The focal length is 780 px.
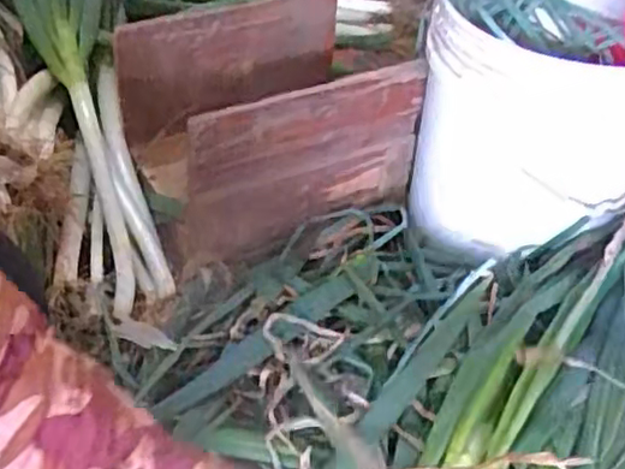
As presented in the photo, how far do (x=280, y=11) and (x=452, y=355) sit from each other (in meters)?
0.515

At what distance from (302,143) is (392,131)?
0.439ft

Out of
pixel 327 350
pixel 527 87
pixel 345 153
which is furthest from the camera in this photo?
pixel 345 153

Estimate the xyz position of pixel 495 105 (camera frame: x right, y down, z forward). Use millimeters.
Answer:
(197, -141, 854)

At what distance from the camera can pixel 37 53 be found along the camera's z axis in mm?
1093

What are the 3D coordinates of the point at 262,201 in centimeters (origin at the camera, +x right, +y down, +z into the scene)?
(-6.5, -4.2, 98.6)

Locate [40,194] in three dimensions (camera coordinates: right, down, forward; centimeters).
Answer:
(-31.7, -4.7, 88.0)

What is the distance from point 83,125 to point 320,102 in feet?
1.162

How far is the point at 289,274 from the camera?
0.948m

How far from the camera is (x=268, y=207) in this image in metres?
0.997

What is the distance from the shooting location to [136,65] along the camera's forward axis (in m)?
1.033

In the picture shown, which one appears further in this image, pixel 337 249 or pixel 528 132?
pixel 337 249

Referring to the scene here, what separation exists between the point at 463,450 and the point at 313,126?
41.1cm

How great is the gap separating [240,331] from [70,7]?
2.357ft

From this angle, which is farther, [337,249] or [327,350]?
[337,249]

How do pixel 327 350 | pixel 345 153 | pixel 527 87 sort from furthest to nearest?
pixel 345 153
pixel 327 350
pixel 527 87

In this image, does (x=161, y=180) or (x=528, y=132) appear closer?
(x=528, y=132)

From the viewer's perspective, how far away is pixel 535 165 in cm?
90.1

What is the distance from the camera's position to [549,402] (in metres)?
0.777

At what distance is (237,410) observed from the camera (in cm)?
86.0

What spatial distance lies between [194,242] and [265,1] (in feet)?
1.100

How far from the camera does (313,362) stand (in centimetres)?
89.2

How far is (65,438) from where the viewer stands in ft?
1.157
